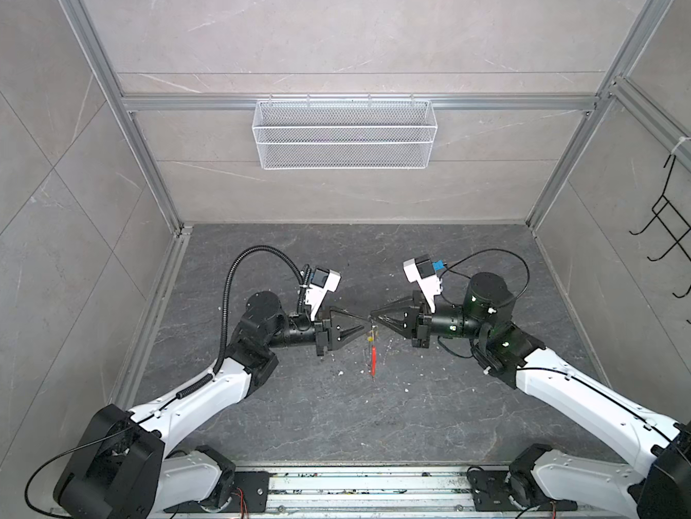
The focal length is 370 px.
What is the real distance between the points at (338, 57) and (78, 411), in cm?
82.6
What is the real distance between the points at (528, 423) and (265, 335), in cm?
63.8
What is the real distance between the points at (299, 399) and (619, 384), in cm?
79.0
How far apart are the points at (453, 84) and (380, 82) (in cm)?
17.8
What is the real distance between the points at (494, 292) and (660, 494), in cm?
28.6
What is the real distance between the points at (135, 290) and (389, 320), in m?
0.758
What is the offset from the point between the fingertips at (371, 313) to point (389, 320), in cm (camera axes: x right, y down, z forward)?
3.3, 1.2, -0.2
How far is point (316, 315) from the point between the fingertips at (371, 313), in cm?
10.0
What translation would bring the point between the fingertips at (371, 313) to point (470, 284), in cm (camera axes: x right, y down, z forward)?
14.7, -5.9, -8.8
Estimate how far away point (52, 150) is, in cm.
73.6
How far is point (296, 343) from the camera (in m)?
0.660
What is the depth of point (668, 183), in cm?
76.3
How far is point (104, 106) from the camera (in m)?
0.898
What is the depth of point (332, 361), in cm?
93.3
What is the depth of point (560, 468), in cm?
60.0
